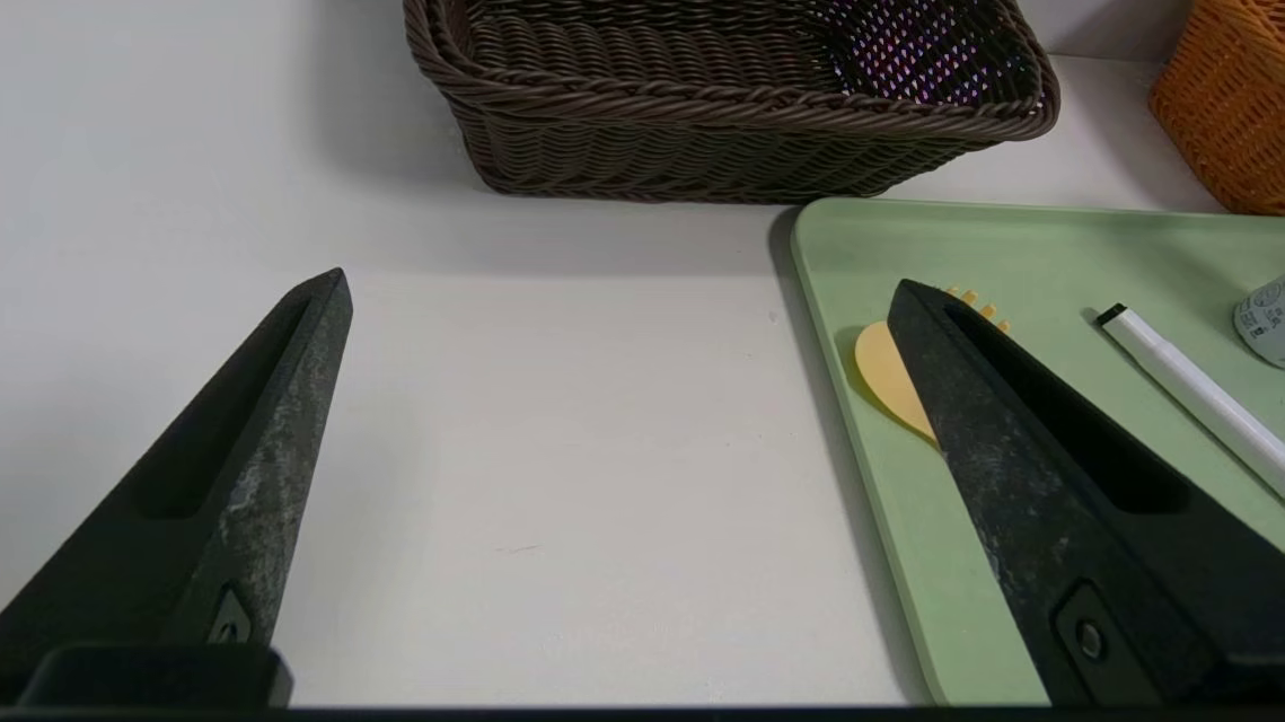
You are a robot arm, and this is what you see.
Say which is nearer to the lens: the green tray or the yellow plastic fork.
yellow plastic fork
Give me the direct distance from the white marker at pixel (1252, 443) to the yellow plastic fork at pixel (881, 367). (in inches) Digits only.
7.4
